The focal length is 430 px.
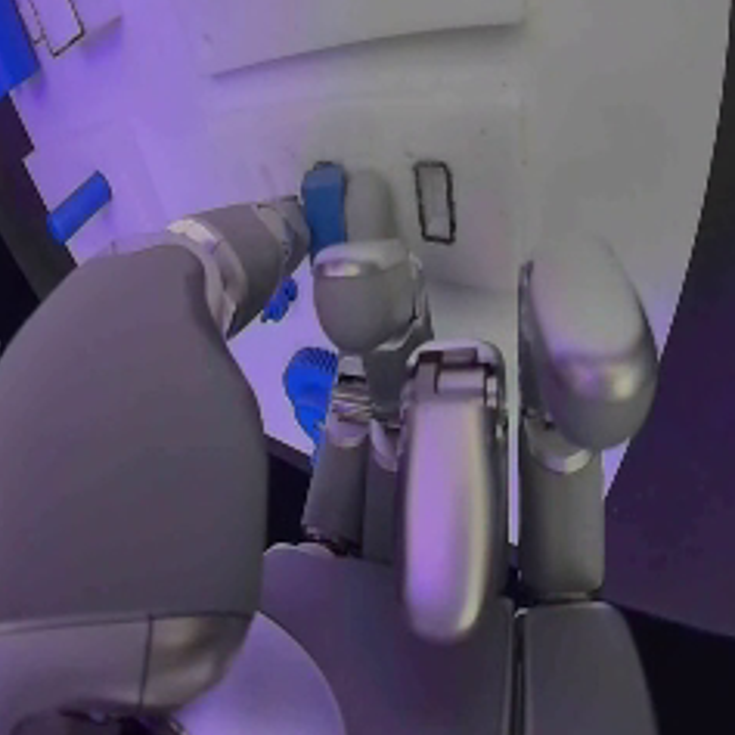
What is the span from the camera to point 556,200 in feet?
0.389

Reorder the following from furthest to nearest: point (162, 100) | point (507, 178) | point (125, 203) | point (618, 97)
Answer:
point (125, 203)
point (162, 100)
point (507, 178)
point (618, 97)

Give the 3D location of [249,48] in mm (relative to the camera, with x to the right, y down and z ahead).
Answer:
(-35, -82, 116)

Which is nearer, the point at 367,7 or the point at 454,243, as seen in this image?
the point at 367,7

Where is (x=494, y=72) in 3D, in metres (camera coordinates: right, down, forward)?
(0.036, -0.061, 0.101)

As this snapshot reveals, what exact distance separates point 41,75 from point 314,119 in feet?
0.606

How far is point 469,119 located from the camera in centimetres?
11.1

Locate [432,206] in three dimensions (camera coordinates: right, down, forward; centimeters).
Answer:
(2.2, -4.1, 13.2)

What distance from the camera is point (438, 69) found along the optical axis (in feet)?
0.350

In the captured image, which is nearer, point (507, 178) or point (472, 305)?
point (507, 178)

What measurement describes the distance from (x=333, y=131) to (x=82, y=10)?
0.365 feet

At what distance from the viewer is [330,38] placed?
0.347 feet

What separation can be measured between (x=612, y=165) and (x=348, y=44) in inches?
3.19

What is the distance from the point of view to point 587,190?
0.112 m

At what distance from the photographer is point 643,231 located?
0.112 m

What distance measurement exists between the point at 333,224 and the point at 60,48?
0.138 m

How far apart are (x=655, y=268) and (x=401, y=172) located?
0.085 m

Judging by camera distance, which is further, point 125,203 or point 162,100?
point 125,203

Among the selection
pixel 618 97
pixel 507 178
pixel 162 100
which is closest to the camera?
pixel 618 97

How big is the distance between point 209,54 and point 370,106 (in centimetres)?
6.0

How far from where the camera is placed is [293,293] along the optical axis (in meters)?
0.200

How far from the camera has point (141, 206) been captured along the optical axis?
0.197m

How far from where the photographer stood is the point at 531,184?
0.390ft
